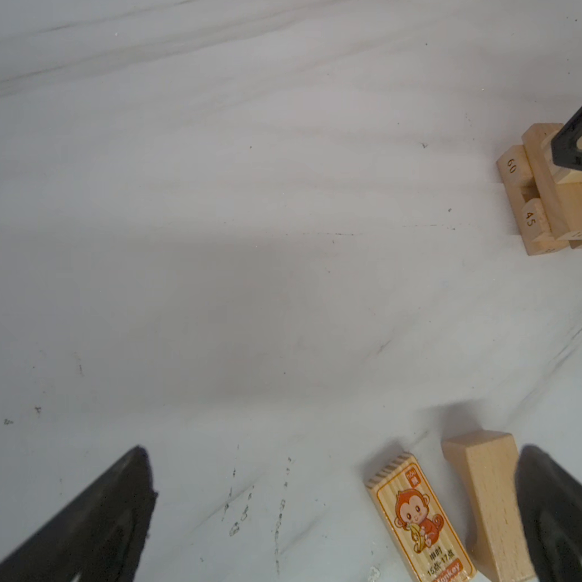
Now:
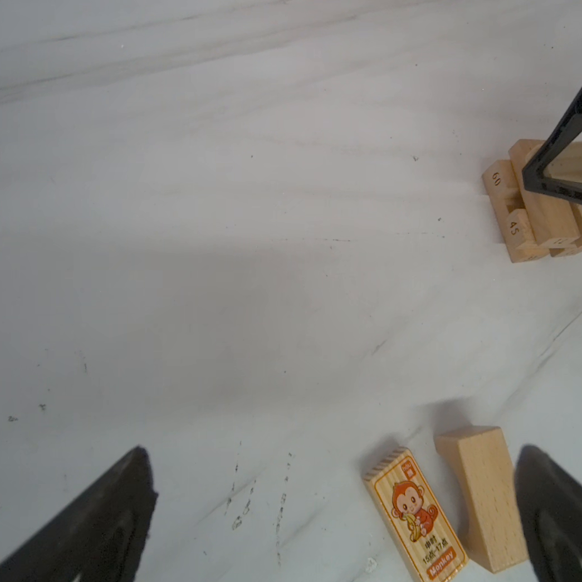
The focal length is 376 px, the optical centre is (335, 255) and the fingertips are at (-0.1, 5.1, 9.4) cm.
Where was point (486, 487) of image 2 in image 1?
[495, 498]
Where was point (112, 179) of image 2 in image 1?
[110, 173]
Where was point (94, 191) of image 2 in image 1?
[92, 186]
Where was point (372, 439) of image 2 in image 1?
[375, 444]
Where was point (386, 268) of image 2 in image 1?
[392, 263]
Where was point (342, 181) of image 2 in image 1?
[346, 171]
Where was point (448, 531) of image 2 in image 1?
[455, 542]
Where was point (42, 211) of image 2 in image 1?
[39, 207]
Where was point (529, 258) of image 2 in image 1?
[547, 251]
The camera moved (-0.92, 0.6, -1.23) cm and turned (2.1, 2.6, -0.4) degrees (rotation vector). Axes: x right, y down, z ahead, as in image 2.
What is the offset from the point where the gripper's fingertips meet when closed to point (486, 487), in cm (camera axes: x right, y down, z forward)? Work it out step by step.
Match in image 1: (495, 498)
Lens distortion: small
With the camera's turn undone = (495, 498) rotated by (-2.1, -2.6, 0.4) degrees = (477, 514)
Parallax in y = 514 - 487 = 27 px
Pixels from centre = 514 - 255 = 259 px
Depth = (focal length * move down - pixels from centre * move ahead) / parallax = (376 * 0.6 - 259 * (-1.23)) / 27 = (225.6 - (-318.57)) / 27 = 544.17 / 27 = 20.2 cm
Right of the camera: about 8.1 cm
Down from the camera: about 11.7 cm
From the fingertips = (right, down, depth) - fingertips = (8.1, 11.7, 20.2) - (-0.1, 5.1, 9.4) = (8.2, 6.6, 10.8) cm
Between the fingers? no
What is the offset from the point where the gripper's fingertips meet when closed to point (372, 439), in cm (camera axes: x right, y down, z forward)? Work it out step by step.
Match in image 1: (375, 444)
Lens distortion: small
With the camera's turn undone = (375, 444) rotated by (-2.1, -2.6, 0.4) degrees = (357, 461)
Parallax in y = 461 - 439 = 22 px
Pixels from centre = 461 - 255 = 206 px
Depth = (focal length * move down - pixels from centre * move ahead) / parallax = (376 * 0.6 - 206 * (-1.23)) / 22 = (225.6 - (-253.38)) / 22 = 478.98 / 22 = 21.8 cm
Right of the camera: about 2.1 cm
Down from the camera: about 10.0 cm
From the fingertips = (right, down, depth) - fingertips = (2.1, 10.0, 21.8) - (-0.1, 5.1, 9.4) = (2.2, 4.9, 12.4) cm
Between the fingers? no
